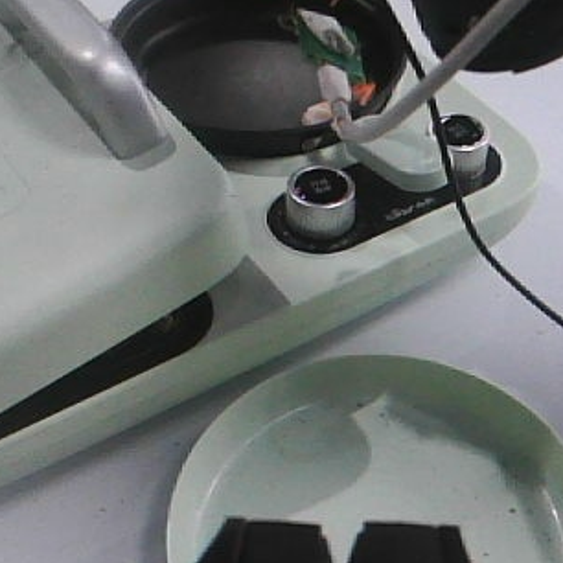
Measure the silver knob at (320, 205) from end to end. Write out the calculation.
True size ≈ 3.6 cm
Edge pixels: (320, 166), (320, 240)
Size in pixels = 240 - 166 = 74 px
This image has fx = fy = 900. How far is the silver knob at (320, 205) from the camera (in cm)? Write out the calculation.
Distance = focal length × true size / size in pixels = 900 × 3.6 / 74 = 43.8 cm
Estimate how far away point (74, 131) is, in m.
0.376
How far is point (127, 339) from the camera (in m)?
0.385
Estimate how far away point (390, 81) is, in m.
0.492
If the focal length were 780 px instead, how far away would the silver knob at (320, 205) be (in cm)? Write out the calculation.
Distance = focal length × true size / size in pixels = 780 × 3.6 / 74 = 37.9 cm
